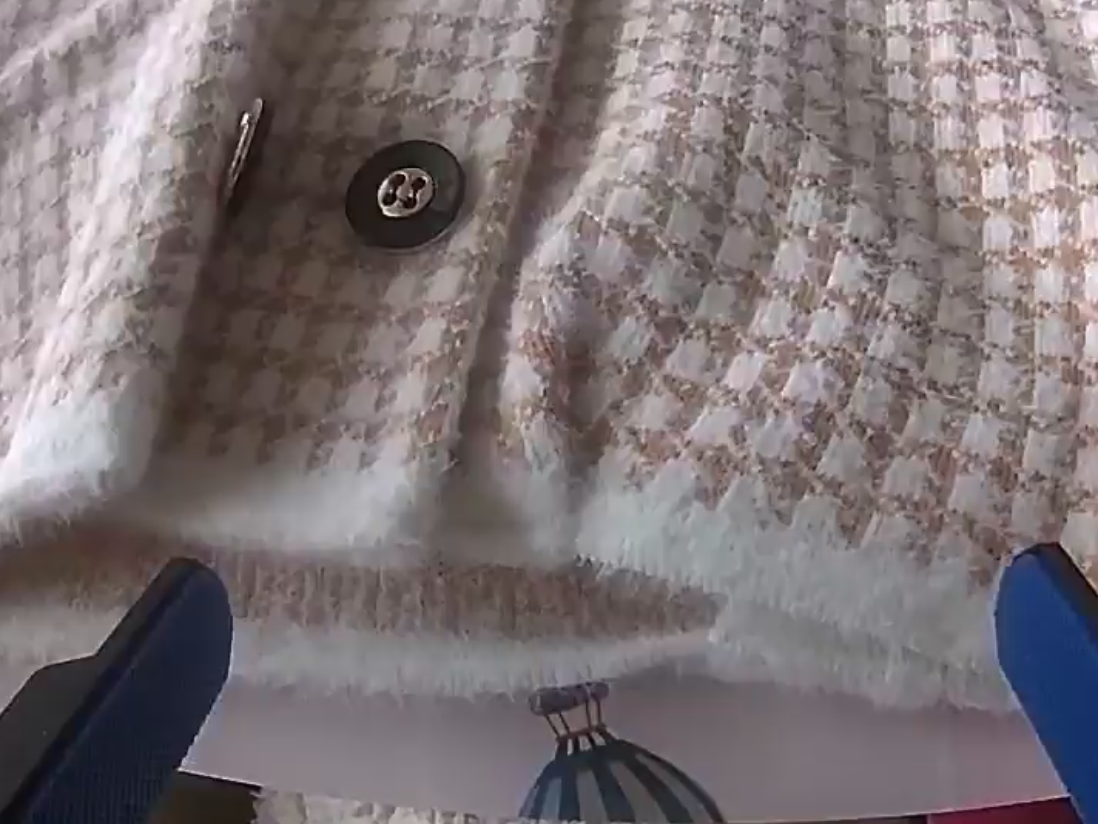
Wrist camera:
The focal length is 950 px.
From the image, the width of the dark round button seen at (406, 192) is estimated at 2.7cm.
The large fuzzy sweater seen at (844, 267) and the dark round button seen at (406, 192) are 9.4cm apart.
